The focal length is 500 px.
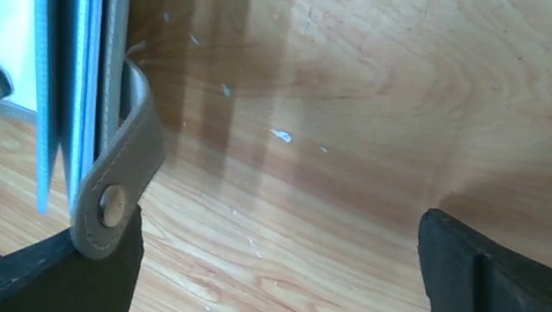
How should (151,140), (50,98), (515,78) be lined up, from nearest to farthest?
(515,78) < (151,140) < (50,98)

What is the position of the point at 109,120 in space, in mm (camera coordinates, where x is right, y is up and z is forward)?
(-57, 12, 173)

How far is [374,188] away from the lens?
158 mm

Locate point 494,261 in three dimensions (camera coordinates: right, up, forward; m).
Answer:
(0.042, -0.021, 0.094)

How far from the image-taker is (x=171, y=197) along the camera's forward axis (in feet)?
0.682

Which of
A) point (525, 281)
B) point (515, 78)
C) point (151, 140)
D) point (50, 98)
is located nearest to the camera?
point (525, 281)

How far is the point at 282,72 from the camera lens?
16.2cm

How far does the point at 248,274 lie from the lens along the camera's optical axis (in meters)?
0.198

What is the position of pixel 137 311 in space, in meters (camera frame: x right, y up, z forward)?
(-0.068, -0.076, 0.246)

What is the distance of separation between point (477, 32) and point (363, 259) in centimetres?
8.2

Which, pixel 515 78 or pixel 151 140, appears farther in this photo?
pixel 151 140

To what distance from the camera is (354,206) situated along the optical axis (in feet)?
0.537

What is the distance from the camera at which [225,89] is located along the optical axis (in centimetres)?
17.7

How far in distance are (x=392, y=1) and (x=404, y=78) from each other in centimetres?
2.2

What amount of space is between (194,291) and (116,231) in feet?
0.337

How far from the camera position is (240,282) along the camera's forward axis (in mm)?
203

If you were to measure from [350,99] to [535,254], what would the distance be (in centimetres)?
7.0

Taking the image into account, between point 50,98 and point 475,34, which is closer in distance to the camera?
point 475,34

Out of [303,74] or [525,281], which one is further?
[303,74]

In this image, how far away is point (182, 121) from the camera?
0.630 ft

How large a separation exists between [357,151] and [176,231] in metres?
0.094

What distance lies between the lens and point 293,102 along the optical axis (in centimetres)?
16.4

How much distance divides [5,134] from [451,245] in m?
0.231
